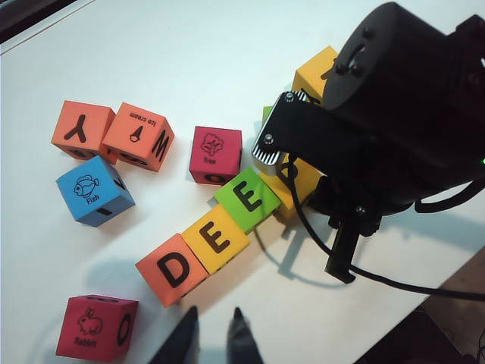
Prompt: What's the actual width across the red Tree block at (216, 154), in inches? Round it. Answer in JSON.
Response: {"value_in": 2}

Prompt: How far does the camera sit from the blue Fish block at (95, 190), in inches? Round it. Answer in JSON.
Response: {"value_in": 14}

